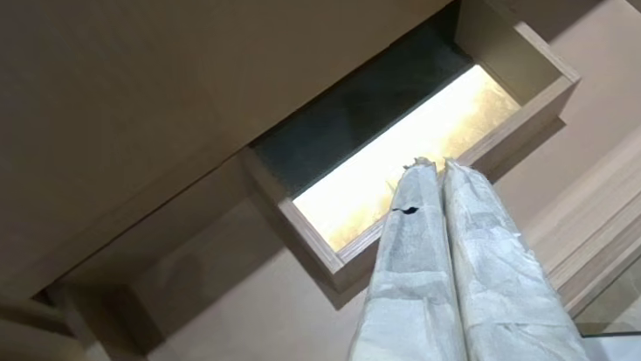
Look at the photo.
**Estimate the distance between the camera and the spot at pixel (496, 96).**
83.6 centimeters

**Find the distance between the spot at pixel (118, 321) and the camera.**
70.1 centimeters

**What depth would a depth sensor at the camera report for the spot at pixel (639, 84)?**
82.0 centimeters

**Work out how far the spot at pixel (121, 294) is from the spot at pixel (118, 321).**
4.3 centimeters

